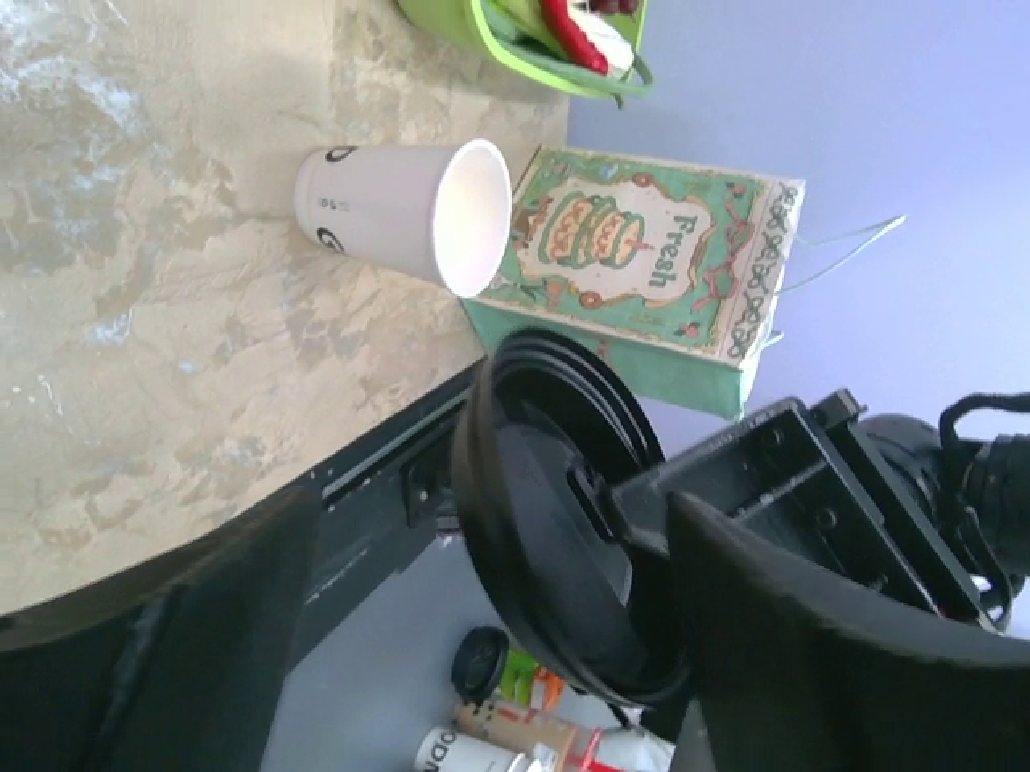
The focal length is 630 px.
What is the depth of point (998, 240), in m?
0.633
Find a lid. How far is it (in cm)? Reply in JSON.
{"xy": [556, 602], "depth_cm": 12.2}
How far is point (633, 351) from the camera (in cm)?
55.8
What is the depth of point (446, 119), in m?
0.502
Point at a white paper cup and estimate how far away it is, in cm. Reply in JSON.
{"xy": [416, 209], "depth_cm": 32.9}
